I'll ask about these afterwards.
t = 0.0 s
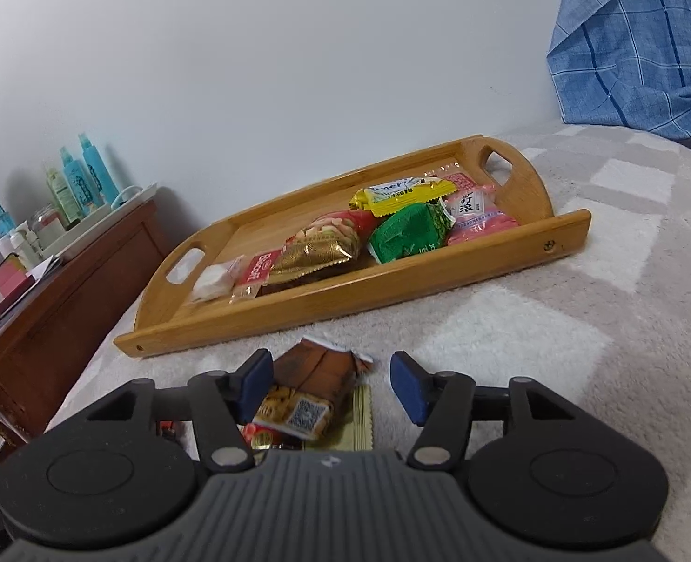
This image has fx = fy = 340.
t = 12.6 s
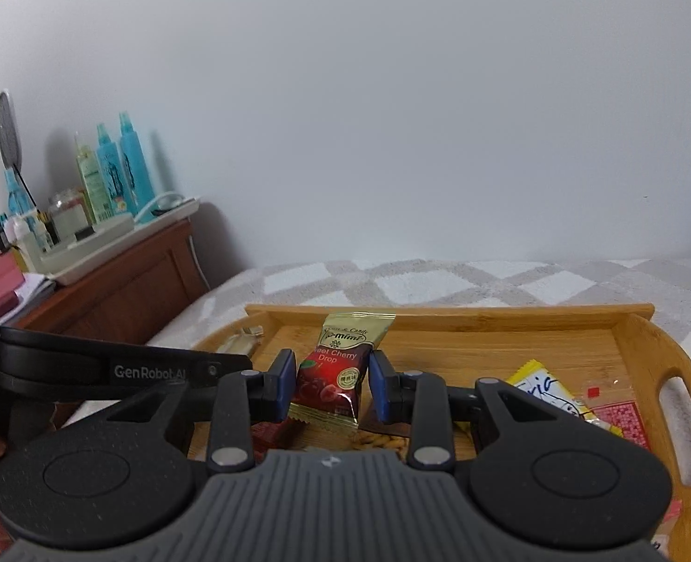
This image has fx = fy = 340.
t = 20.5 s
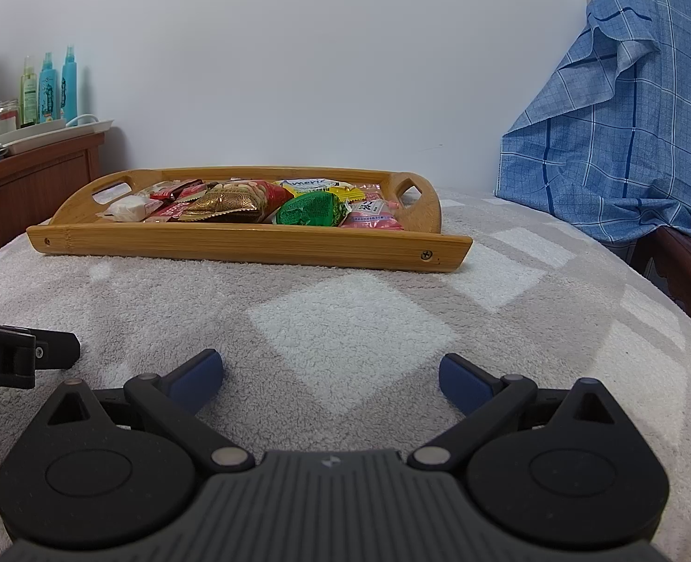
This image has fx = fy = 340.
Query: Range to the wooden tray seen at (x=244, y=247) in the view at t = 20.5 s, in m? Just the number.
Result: 0.225
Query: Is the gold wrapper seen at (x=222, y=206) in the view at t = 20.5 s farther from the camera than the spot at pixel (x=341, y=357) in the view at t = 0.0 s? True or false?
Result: true
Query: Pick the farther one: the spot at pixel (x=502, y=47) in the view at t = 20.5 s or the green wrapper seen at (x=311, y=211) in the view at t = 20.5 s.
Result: spot at pixel (x=502, y=47) in the view at t = 20.5 s
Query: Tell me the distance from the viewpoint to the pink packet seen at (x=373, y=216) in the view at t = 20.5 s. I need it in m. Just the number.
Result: 0.244
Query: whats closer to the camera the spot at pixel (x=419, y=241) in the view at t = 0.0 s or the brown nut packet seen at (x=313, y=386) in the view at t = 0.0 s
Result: brown nut packet seen at (x=313, y=386) in the view at t = 0.0 s
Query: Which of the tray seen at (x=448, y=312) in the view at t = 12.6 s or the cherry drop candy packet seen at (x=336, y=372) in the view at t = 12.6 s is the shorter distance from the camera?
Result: cherry drop candy packet
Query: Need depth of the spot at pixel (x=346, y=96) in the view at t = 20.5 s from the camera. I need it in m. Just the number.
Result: 0.582
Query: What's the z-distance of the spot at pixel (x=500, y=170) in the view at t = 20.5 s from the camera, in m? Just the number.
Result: 0.614
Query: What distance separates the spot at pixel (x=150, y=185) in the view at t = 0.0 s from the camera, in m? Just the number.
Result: 0.620
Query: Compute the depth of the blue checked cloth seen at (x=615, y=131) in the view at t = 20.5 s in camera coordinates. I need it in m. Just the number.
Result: 0.493
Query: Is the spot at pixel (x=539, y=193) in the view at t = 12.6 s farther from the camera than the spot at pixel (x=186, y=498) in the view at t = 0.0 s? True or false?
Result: true
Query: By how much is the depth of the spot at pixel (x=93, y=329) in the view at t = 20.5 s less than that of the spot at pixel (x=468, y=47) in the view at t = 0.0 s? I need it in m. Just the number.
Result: 0.318
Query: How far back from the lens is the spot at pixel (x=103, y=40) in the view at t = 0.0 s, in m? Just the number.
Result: 0.464
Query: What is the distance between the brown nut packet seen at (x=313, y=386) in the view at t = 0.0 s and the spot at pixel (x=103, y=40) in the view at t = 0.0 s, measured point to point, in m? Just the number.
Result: 0.813
